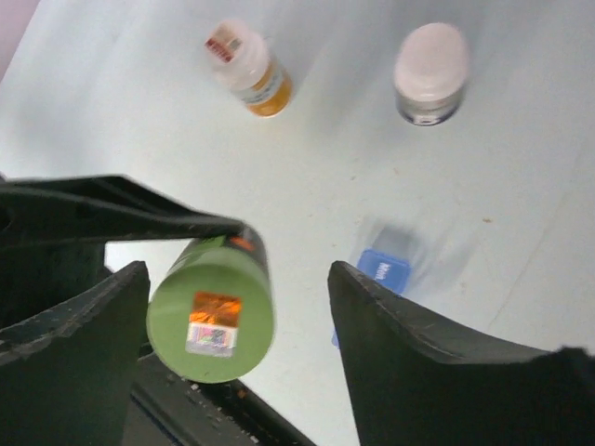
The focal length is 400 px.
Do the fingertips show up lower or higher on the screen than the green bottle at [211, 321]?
Higher
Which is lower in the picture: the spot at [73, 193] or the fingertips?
The fingertips
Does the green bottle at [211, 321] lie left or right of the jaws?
left
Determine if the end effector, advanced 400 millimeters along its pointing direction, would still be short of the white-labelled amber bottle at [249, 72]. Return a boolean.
False
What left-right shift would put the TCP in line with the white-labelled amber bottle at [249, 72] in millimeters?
8 right
